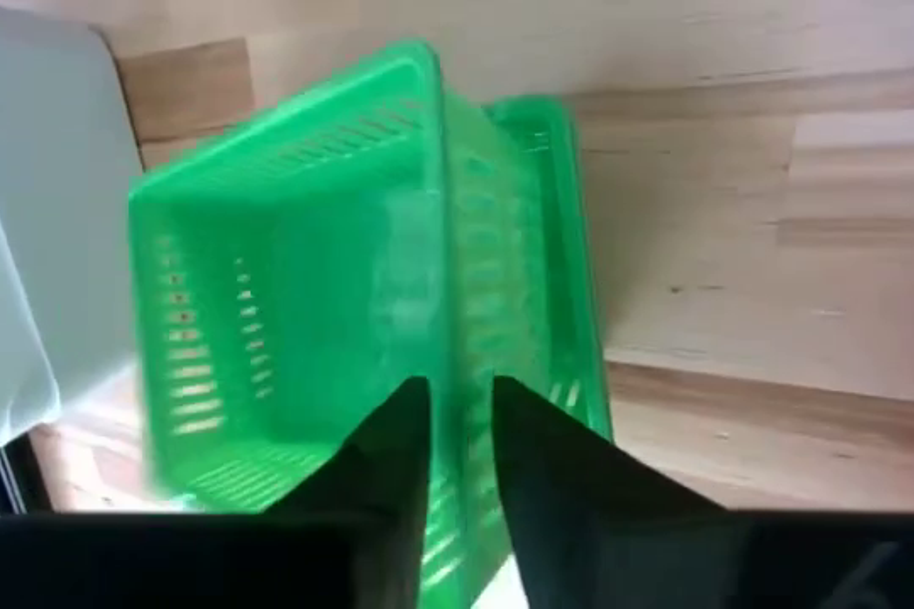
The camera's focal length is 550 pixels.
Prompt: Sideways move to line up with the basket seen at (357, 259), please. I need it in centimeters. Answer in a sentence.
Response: The lateral offset of the basket seen at (357, 259) from the gripper fingertips is 3.5 cm left.

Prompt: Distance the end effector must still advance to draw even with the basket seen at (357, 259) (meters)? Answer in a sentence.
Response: The approach depth from the fingertips to the basket seen at (357, 259) is about 0.122 m.

